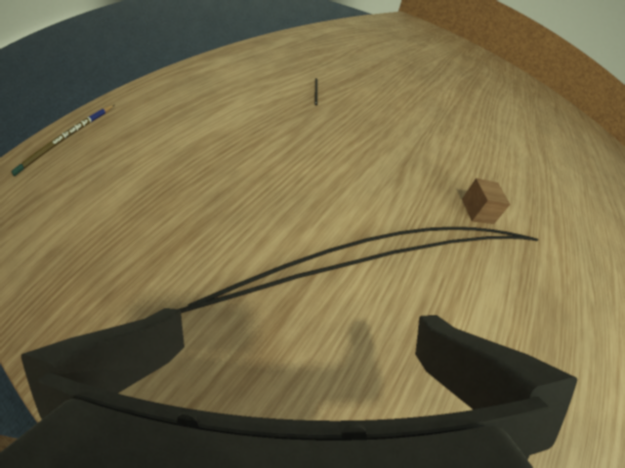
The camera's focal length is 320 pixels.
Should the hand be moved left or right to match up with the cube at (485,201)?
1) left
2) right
2
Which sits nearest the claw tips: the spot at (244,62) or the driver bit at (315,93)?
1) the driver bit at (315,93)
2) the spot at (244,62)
1
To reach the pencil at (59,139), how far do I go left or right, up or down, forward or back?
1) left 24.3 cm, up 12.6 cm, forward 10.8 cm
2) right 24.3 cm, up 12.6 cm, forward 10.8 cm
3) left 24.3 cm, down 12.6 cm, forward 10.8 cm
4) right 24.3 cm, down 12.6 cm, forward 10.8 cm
1
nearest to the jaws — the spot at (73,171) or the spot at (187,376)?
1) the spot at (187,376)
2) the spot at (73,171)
1
